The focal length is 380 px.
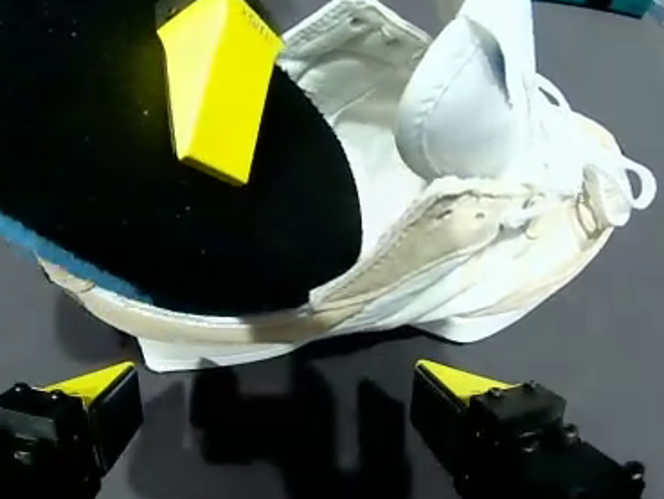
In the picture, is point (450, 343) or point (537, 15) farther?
point (537, 15)

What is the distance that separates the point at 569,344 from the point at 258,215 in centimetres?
19.7

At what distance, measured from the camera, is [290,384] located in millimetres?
173

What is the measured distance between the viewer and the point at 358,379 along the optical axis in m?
0.18

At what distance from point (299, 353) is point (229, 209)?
0.383 ft

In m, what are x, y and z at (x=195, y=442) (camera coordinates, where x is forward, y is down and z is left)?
(0.159, 0.094, 0.063)

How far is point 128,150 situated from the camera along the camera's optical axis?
0.186 feet

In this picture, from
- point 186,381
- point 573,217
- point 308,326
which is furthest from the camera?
point 186,381

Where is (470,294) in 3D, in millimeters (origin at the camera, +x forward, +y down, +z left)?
(138, 17, -53)

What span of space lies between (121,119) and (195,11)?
32 millimetres

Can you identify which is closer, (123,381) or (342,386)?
(123,381)

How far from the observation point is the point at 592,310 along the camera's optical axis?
19.4cm

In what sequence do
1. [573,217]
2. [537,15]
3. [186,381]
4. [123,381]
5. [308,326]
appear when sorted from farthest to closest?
[537,15]
[186,381]
[573,217]
[308,326]
[123,381]

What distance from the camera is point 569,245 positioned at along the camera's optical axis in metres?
0.15

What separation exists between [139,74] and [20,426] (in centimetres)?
7.7

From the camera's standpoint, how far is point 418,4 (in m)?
0.28

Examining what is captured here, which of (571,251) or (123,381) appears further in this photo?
(571,251)

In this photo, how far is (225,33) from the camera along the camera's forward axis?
2.63 inches

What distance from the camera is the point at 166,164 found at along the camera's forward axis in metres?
0.06

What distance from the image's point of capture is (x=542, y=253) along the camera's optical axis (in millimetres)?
144

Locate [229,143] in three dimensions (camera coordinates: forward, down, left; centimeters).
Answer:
(7.3, -2.2, 2.1)

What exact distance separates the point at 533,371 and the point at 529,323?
0.03 meters

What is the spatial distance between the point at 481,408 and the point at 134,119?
3.74 inches
